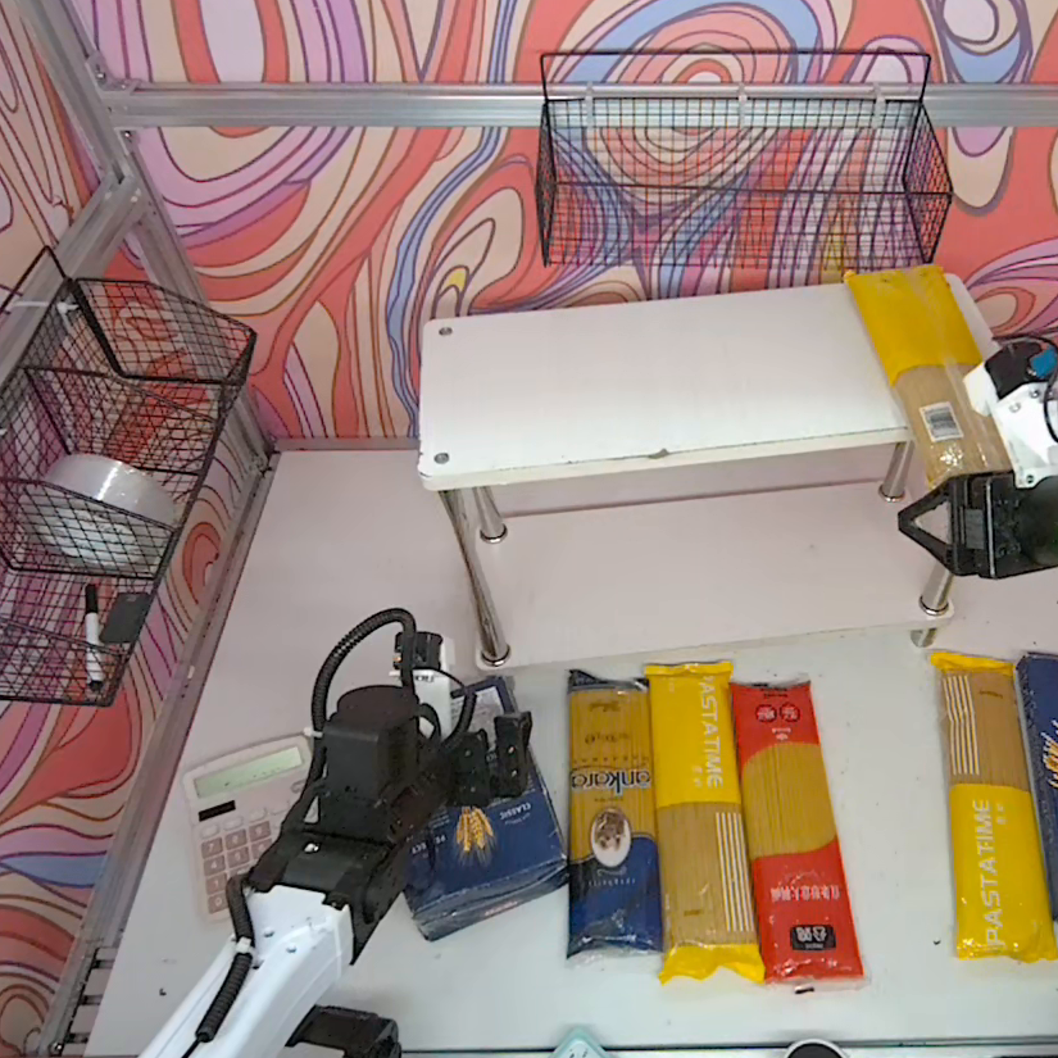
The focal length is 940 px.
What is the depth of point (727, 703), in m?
0.98
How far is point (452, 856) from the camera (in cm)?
81.9
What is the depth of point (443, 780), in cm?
73.7
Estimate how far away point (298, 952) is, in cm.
53.7
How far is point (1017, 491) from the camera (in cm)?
59.9
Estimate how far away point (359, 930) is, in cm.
59.6
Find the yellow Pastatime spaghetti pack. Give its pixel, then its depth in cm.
(705, 898), 83.6 cm
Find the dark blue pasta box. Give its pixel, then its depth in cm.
(490, 854), 82.0 cm
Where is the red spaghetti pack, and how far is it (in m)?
(808, 935), 0.817 m
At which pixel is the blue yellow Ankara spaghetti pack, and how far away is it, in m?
(612, 859), 0.860 m
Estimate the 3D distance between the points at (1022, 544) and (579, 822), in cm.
49.7
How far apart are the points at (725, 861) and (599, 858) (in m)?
0.12
